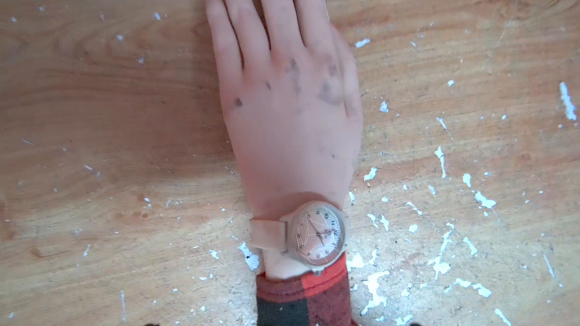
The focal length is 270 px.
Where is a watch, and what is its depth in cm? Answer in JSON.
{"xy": [306, 235], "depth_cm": 13.6}
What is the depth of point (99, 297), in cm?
18.7
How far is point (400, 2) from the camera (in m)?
0.182
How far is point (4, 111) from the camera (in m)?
0.171
